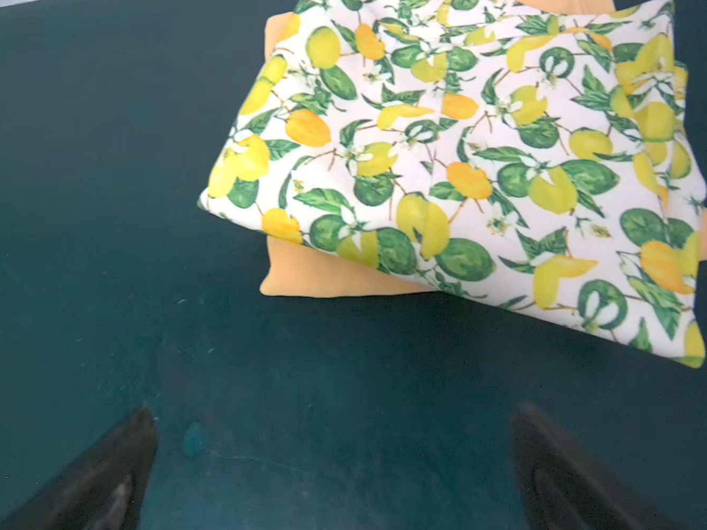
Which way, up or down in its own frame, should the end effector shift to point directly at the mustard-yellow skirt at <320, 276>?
Down
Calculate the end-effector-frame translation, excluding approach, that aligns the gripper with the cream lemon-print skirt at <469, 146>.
Right by 0.08 m, then up by 0.04 m
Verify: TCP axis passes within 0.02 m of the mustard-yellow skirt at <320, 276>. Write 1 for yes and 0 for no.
0
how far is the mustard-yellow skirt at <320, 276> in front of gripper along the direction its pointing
0.11 m
